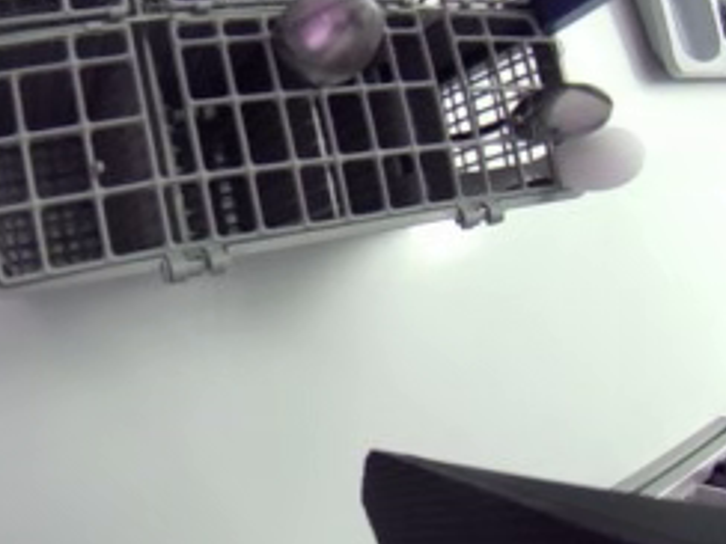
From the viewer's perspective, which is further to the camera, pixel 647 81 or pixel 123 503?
pixel 647 81

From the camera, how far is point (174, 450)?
0.961 ft

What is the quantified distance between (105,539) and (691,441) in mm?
416

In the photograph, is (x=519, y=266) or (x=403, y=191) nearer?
(x=403, y=191)

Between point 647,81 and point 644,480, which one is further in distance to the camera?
point 647,81

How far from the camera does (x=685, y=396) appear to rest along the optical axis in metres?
0.468

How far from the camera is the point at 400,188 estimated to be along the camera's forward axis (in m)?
0.224

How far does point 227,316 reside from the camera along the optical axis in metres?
0.309

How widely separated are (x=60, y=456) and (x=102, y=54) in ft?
0.600

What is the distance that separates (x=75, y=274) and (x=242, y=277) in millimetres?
148

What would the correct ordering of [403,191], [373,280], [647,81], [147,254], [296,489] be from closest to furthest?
[147,254]
[403,191]
[296,489]
[373,280]
[647,81]

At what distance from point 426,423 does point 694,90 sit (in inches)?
14.42

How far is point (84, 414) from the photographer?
275mm

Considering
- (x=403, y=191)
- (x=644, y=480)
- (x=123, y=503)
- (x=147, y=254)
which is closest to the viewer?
(x=147, y=254)

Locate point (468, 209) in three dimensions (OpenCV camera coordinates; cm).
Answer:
(3.6, -2.1, 22.6)

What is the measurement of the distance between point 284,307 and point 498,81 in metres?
0.149

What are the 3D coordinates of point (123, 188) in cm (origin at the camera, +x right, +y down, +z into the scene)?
(-6.4, -2.3, 17.4)

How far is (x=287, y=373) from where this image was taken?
32.1 centimetres

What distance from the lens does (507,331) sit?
0.384 metres

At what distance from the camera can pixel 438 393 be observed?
360 mm

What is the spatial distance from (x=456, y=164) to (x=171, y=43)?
0.335 feet

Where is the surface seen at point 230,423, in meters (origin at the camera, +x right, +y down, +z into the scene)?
(-0.060, 0.071, 0.306)

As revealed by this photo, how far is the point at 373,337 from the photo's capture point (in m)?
0.343
